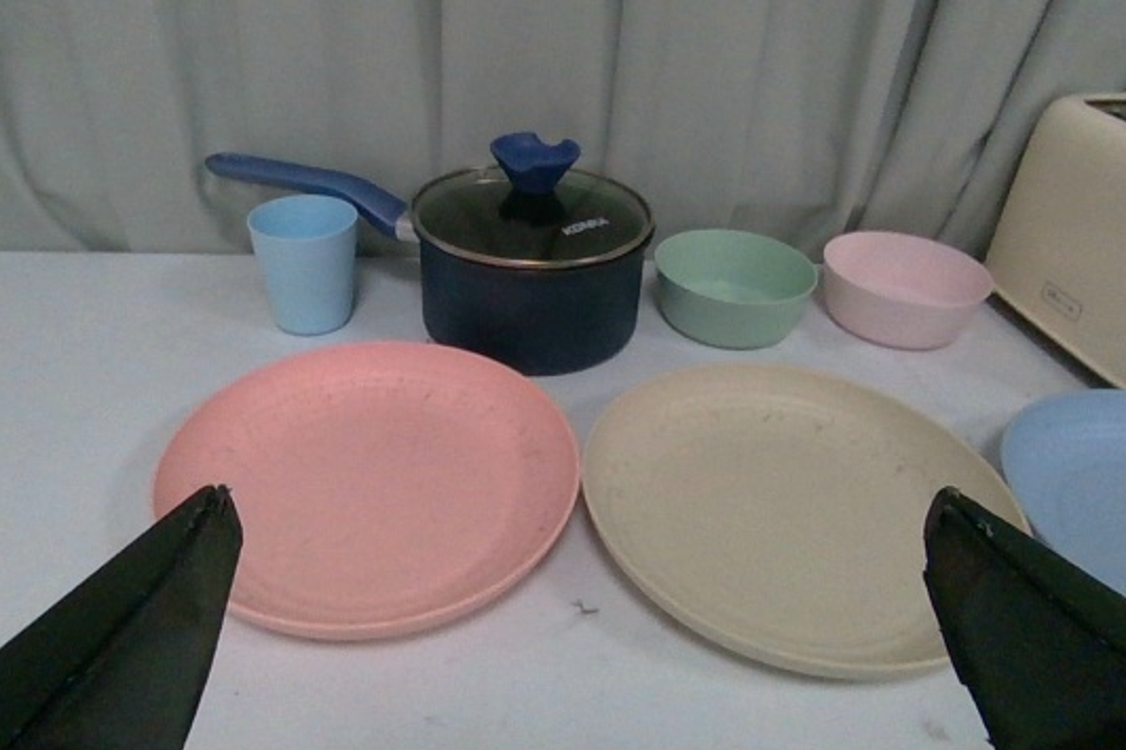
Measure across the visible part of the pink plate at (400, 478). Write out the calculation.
Actual span ≈ 22.1 cm
Edge pixels: (155, 491), (577, 491)
Apparent span = 577 - 155 = 422 px
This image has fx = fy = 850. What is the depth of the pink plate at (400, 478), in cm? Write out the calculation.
Depth = focal length × actual span / apparent span = 850 × 22.1 / 422 = 44.5 cm
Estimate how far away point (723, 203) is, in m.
0.683
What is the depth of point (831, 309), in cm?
64.8
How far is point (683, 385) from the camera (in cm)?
52.7
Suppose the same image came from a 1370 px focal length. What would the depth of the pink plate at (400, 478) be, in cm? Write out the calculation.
Depth = focal length × actual span / apparent span = 1370 × 22.1 / 422 = 71.7 cm
